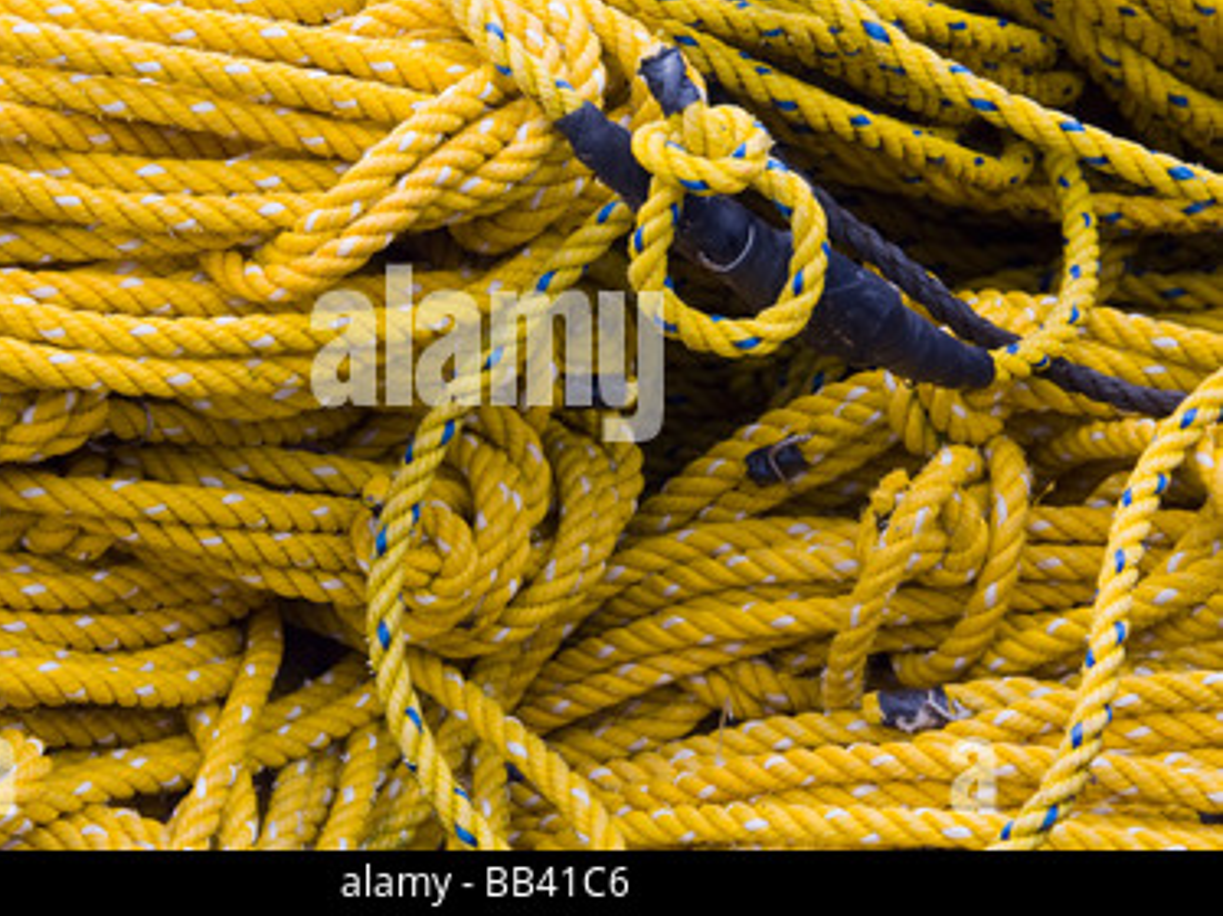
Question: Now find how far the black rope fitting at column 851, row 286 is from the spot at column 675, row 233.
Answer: 9.7 centimeters.

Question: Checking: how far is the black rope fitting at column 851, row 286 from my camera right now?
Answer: 114.2 centimeters.

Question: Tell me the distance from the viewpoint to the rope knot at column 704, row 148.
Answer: 109.2 centimeters.

